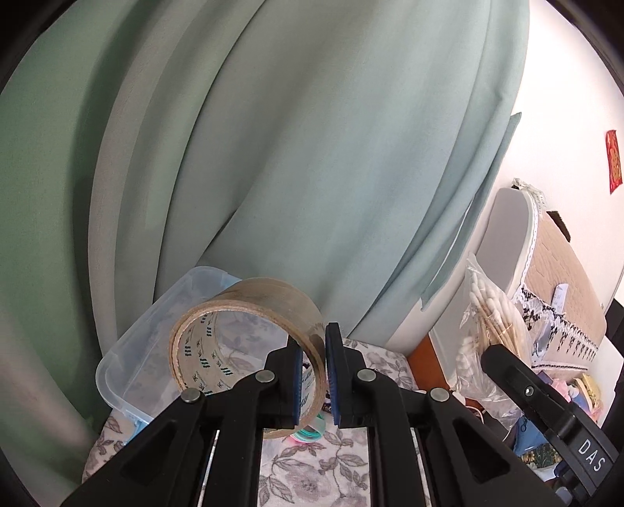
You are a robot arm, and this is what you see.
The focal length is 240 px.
Operator: How far back from the lens is point (450, 310)? Use m.
Robot: 0.548 m.
Operator: So how far away from us is point (412, 414) in this picture? Use m.
Robot: 0.066 m.
Operator: Which one's nearer, point (310, 334) or point (384, 365)?
Robot: Point (310, 334).
Operator: how far is it point (310, 334) to point (412, 414)
Use m.
Robot: 0.061 m.
Operator: what is distance of point (112, 194) to the camera
Use m.
Robot: 0.201 m.
Operator: In this picture, how far from the camera is point (466, 211)? Use m.
Robot: 0.434 m.
Operator: For the log: distance between point (466, 211) and point (217, 397)? Use m.
Robot: 0.543 m.
Operator: Are the camera and point (217, 397) separated by more than 0.04 m? Answer yes or no.
Robot: Yes.
